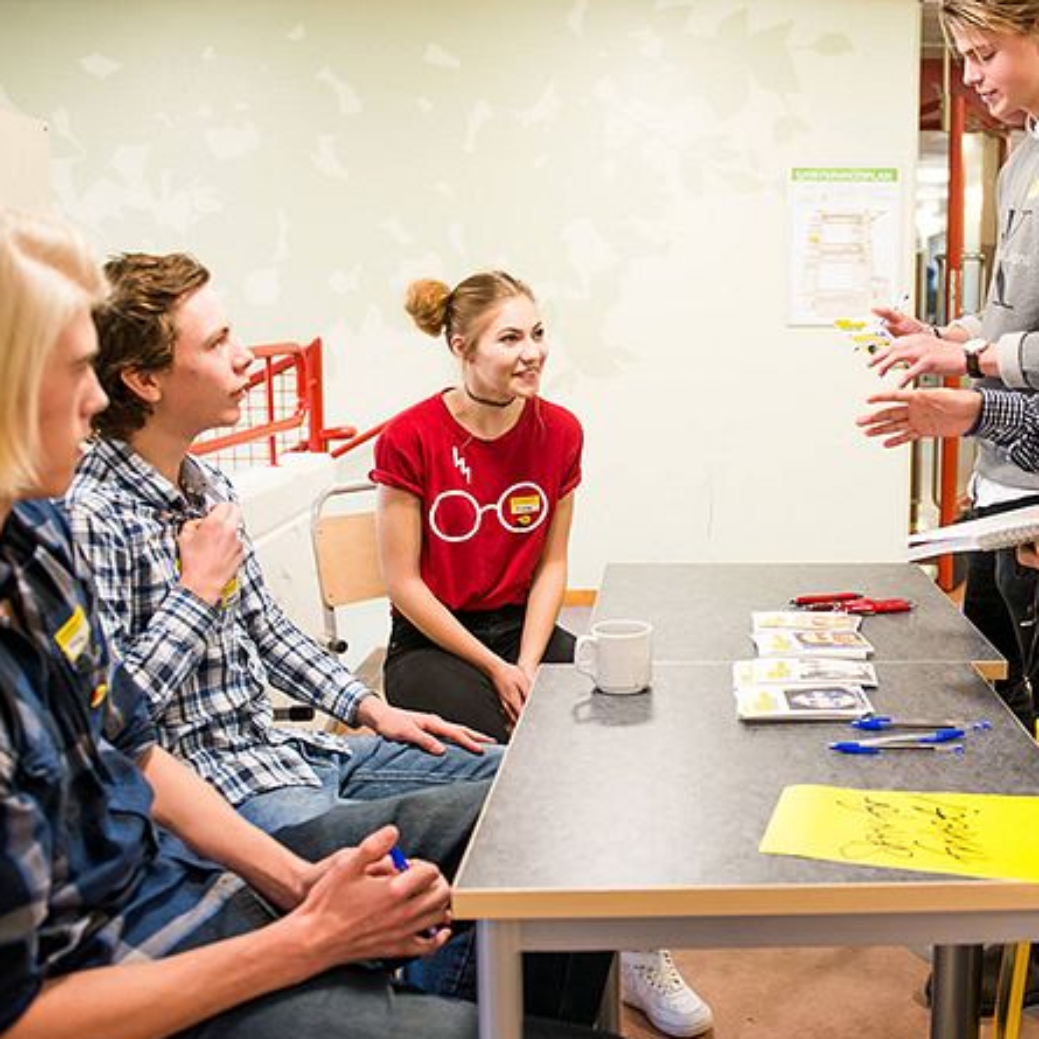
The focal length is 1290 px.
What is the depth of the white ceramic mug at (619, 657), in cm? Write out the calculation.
Edge pixels: (575, 657), (652, 657)
Actual size across the line of sight ≈ 10.3 cm
Size in the image = 652 − 575 = 77 px
Distance = focal length × actual size ÷ size in the image = 1290 × 10.3 ÷ 77 = 172.6 cm
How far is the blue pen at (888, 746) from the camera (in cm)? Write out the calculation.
Edge pixels: (828, 748), (963, 746)
Actual size across the line of sight ≈ 15.6 cm
Size in the image = √((963 − 828)² + (748 − 746)²) = 135 px
Distance = focal length × actual size ÷ size in the image = 1290 × 15.6 ÷ 135 = 149.1 cm
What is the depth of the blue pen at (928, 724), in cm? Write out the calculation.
Edge pixels: (851, 723), (989, 723)
Actual size across the line of sight ≈ 16.7 cm
Size in the image = 989 − 851 = 138 px
Distance = focal length × actual size ÷ size in the image = 1290 × 16.7 ÷ 138 = 156.1 cm
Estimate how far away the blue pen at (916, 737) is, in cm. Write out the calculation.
Edge pixels: (860, 744), (966, 735)
Actual size across the line of sight ≈ 12.5 cm
Size in the image = √((966 − 860)² + (744 − 735)²) = 106 px
Distance = focal length × actual size ÷ size in the image = 1290 × 12.5 ÷ 106 = 152.1 cm
